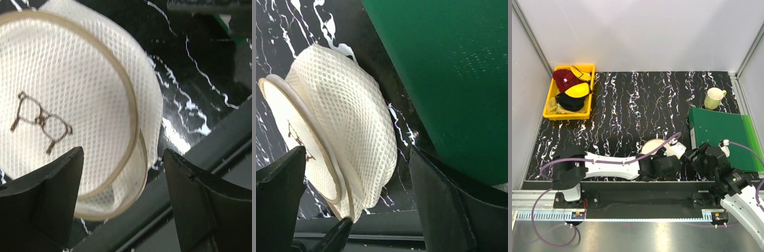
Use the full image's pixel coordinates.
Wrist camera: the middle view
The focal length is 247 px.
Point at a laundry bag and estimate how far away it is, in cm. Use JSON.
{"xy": [350, 119], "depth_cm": 22.5}
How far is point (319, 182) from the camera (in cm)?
27.4
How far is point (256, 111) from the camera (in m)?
0.444
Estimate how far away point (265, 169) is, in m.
0.106
